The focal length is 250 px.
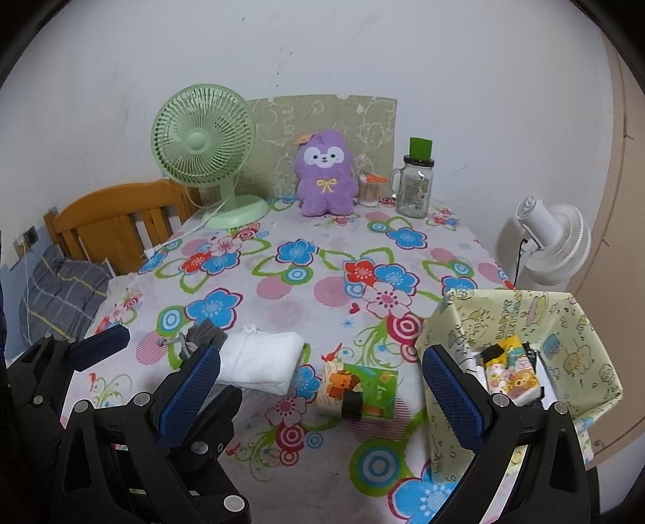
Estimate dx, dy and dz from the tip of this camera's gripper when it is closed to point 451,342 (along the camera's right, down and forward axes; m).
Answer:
(0.100, 0.015, 0.040)

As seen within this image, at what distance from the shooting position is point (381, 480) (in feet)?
0.509

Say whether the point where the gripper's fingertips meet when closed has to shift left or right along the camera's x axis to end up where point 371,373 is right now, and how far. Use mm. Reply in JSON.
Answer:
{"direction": "right", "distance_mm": 47}

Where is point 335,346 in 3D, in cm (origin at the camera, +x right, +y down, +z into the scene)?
(1.7, 8.1, 27.8)

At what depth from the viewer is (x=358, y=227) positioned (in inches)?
20.01

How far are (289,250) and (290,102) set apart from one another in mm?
400

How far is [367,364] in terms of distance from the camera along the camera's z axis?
0.845 feet

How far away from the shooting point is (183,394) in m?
0.073

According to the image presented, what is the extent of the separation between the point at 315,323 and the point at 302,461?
169 millimetres

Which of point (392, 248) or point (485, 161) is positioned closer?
point (392, 248)

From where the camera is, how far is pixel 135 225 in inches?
27.59

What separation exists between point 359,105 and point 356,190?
0.236m

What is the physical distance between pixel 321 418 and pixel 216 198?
670 mm

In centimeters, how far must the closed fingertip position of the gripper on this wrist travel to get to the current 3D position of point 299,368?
14.4

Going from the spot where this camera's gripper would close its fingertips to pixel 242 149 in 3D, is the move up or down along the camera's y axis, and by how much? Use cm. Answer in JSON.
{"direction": "up", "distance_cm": 28.0}

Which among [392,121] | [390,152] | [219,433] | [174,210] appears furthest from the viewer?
[174,210]

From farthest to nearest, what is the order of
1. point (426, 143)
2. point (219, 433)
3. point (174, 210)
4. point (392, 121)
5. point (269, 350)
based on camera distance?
point (174, 210) → point (392, 121) → point (426, 143) → point (269, 350) → point (219, 433)

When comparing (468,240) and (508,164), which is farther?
(508,164)

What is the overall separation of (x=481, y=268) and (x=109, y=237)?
1.150 meters

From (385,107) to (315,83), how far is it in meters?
0.190

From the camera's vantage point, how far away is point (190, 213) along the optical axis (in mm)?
651

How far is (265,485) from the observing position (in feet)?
0.504

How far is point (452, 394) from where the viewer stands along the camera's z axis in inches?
3.01

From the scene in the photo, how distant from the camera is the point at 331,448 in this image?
18.4 cm

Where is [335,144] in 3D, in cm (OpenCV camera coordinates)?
(3.5, -31.4, 53.6)

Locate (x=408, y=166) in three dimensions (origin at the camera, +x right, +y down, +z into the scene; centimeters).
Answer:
(19.6, -24.6, 49.5)

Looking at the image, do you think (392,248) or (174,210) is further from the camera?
(174,210)
